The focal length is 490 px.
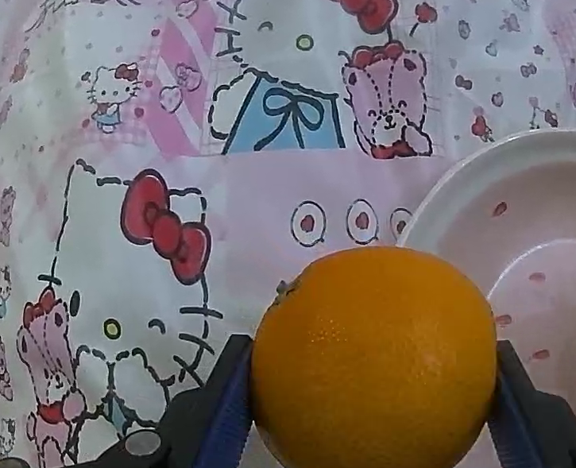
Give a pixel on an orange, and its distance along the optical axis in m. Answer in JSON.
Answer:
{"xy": [372, 372], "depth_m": 0.091}

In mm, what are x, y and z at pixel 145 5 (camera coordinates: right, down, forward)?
(-78, -117, 229)

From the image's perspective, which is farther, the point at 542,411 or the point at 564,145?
the point at 564,145

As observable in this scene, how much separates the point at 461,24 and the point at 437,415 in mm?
210

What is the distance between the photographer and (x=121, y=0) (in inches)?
8.96

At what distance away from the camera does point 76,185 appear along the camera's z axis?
0.639ft

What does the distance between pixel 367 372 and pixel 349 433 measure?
0.51 inches

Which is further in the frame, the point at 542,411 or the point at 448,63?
the point at 448,63

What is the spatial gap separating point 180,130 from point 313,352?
0.475 feet

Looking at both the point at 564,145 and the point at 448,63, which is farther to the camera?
the point at 448,63

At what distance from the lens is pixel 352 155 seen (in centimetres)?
21.2

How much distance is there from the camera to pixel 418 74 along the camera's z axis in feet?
0.730

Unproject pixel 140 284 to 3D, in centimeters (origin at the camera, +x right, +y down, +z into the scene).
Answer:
(-5.8, 1.9, 18.5)

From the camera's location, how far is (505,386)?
9.2cm

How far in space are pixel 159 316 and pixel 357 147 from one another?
0.111 metres

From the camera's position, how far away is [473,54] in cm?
22.4

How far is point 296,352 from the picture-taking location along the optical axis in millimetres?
97

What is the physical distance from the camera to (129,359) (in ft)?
0.588
